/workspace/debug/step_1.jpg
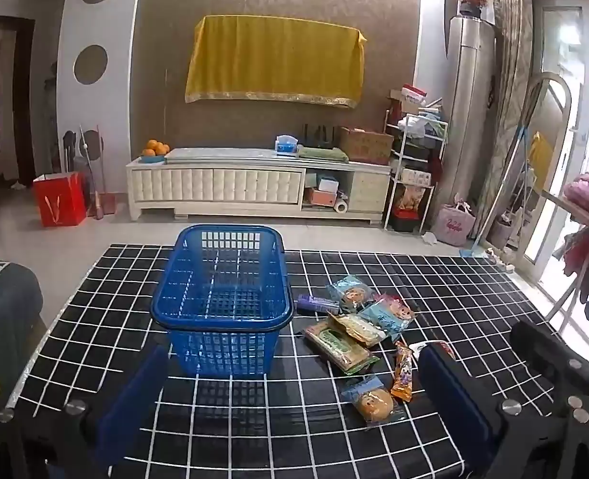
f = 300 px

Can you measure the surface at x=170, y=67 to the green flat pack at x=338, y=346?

2.04 m

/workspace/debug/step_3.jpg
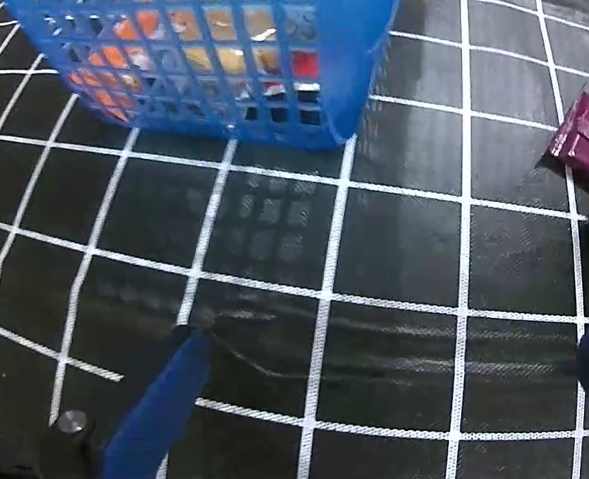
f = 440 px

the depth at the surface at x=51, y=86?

0.20 m

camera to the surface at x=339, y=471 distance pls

0.13 m

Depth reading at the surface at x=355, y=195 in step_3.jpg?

0.16 m

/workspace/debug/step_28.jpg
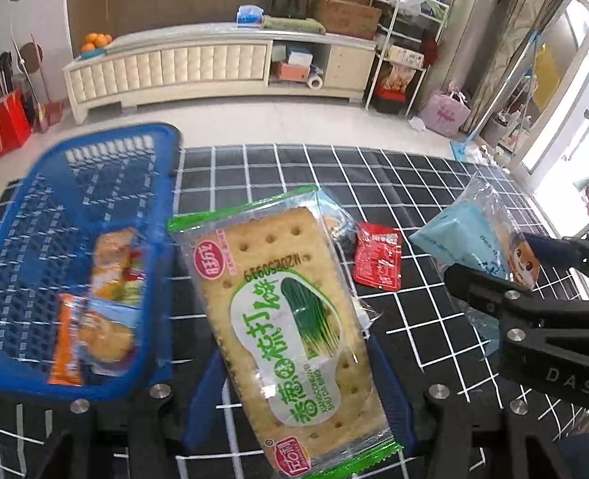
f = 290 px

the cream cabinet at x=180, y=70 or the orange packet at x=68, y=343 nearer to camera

the orange packet

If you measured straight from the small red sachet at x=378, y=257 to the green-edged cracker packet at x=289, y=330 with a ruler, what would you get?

0.26 m

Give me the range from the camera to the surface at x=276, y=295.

0.11 m

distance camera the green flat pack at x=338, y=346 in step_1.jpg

0.43 m

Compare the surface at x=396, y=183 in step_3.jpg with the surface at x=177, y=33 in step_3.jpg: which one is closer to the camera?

the surface at x=177, y=33 in step_3.jpg

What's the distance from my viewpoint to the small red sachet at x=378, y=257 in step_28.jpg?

0.34 m

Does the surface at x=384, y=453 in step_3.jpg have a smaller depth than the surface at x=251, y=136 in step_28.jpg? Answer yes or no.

yes

